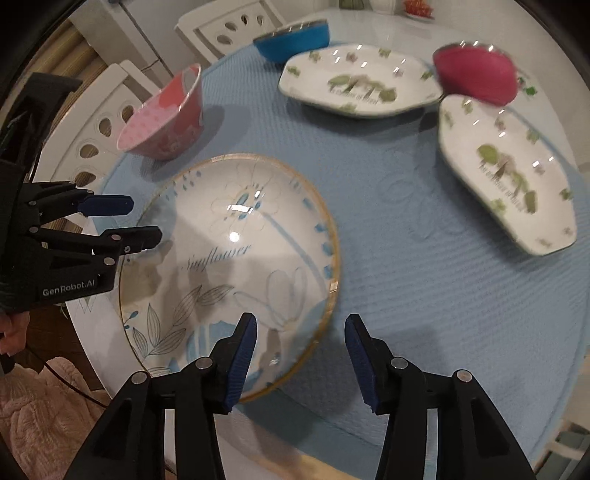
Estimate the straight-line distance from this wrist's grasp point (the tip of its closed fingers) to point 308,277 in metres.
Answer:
0.03

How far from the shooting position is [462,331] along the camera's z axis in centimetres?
12.3

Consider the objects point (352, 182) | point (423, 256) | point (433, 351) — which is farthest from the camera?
point (352, 182)

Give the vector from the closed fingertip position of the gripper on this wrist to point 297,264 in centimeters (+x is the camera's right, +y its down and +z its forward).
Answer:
(0.0, -3.4, 2.5)

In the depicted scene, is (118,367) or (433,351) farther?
(118,367)

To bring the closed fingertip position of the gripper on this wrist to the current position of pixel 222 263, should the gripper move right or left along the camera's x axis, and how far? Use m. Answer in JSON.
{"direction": "left", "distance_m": 0.057}

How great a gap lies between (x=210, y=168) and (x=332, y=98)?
15.2cm

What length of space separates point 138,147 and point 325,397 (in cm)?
29.8

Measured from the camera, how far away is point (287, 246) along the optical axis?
16.0 centimetres

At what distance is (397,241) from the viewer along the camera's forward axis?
15.2cm

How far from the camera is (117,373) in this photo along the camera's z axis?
17.3cm

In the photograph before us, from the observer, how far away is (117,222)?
0.23 m

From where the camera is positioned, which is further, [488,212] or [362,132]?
[362,132]

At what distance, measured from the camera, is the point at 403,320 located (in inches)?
5.38

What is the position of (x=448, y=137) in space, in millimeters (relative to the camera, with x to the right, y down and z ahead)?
(134, -109, 147)

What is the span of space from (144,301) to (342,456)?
20.6cm

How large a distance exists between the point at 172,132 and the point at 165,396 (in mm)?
253

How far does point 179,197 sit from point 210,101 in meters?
0.19

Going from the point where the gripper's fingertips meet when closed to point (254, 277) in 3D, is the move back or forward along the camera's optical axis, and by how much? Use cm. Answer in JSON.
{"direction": "forward", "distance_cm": 3.3}

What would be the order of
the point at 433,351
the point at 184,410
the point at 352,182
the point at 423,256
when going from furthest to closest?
1. the point at 352,182
2. the point at 423,256
3. the point at 433,351
4. the point at 184,410

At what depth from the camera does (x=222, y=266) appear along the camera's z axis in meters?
0.17

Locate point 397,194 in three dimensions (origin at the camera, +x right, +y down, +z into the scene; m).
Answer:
(0.080, -0.052, 0.162)

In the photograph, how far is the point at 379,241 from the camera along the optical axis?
0.15 m

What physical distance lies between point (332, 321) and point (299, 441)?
3.63 inches

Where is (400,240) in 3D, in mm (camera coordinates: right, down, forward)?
(75, -15, 152)

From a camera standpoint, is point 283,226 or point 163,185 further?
point 163,185

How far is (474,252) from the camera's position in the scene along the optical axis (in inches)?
5.35
